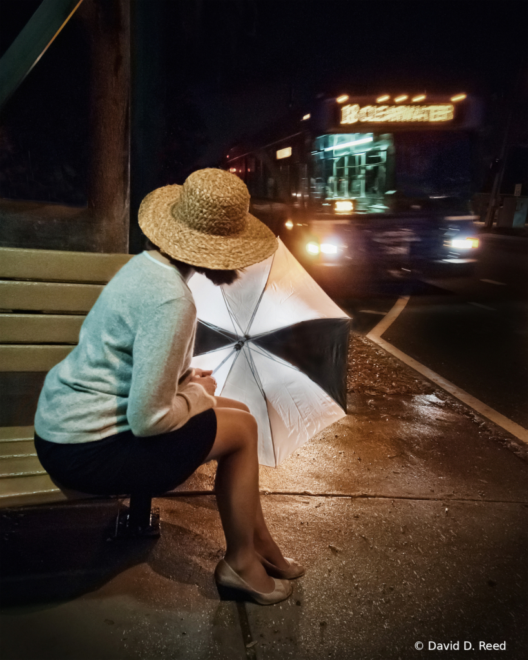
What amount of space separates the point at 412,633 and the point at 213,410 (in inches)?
48.4

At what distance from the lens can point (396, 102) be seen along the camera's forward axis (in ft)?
30.5

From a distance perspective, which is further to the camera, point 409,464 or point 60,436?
point 409,464

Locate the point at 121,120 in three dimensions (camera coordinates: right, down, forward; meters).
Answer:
(-0.85, -1.25, 3.25)

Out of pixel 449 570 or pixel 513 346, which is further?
pixel 513 346

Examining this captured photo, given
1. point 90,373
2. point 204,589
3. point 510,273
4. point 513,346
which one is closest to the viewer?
point 90,373

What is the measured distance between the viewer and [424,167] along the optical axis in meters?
9.51

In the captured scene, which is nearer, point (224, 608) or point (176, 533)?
point (224, 608)

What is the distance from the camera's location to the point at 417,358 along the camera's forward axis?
19.7 ft

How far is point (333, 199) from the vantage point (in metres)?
9.96

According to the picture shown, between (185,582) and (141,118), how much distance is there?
14.2 feet

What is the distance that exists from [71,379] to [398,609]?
169cm

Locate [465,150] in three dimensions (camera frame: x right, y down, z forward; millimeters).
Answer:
(3522, -3139, 9500)

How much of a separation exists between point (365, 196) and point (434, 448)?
6.91 m

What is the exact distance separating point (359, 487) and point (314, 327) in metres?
1.11

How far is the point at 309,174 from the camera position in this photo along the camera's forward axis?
1048 centimetres

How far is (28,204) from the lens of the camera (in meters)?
3.08

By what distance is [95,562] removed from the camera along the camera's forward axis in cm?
251

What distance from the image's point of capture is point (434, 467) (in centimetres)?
358

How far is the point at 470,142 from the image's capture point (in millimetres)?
9484

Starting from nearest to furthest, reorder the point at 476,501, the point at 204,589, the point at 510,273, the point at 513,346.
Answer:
the point at 204,589 → the point at 476,501 → the point at 513,346 → the point at 510,273

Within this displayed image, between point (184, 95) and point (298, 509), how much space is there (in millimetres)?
17854

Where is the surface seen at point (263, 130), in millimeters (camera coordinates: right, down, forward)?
(-16, -5044, 13781)
